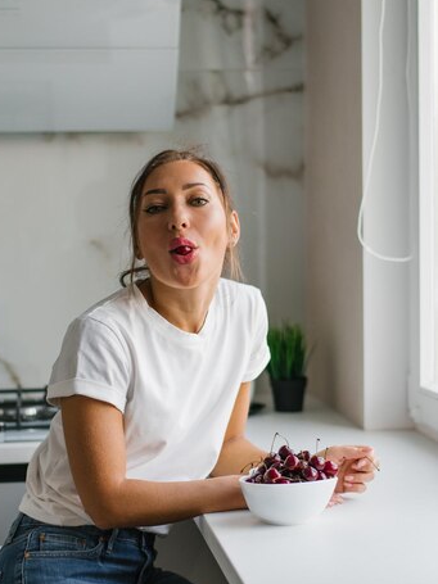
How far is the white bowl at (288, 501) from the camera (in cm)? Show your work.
Opposite edges: (241, 487), (335, 487)
Real size ≈ 12.3 cm
Size in the image = 335 - 241 = 94 px
Focal length ≈ 1070 px
Depth = focal length * real size / size in the image = 1070 * 12.3 / 94 = 140.0 cm
